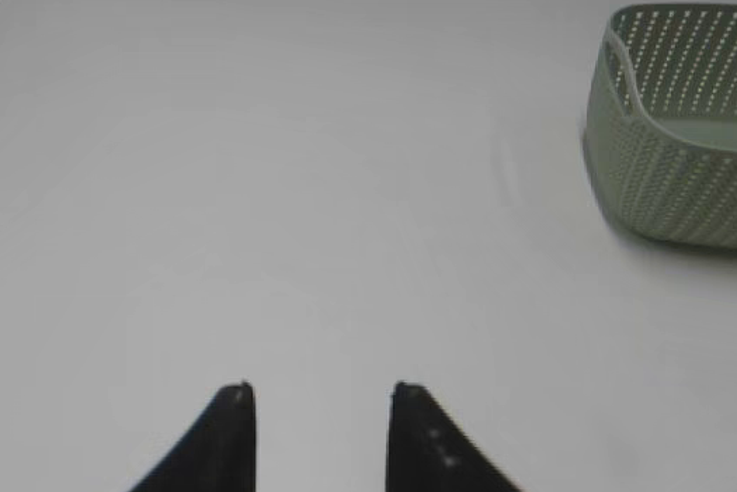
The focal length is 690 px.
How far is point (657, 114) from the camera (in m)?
0.529
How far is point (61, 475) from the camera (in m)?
0.344
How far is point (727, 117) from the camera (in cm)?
52.5
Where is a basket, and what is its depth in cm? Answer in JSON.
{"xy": [680, 146], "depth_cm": 39.5}
